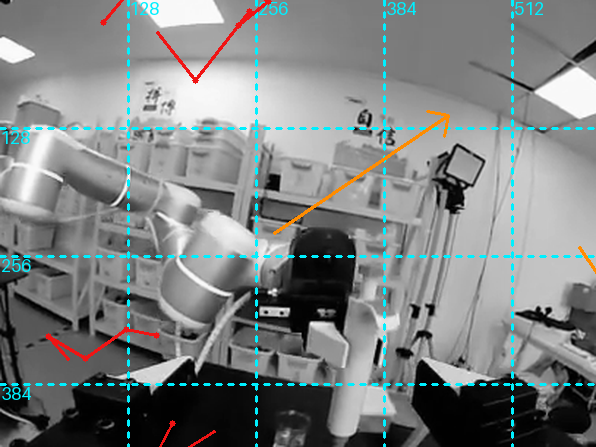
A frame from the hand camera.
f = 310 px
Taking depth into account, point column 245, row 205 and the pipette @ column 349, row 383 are 1.82 meters apart.
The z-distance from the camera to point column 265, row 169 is 2.24 meters.
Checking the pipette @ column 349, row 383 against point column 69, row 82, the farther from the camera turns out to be point column 69, row 82.
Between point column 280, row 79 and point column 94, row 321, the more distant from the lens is point column 280, row 79.
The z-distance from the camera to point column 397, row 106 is 2.44 meters.
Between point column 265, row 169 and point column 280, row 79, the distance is 0.92 meters.
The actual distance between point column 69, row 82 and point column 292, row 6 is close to 2.93 meters.
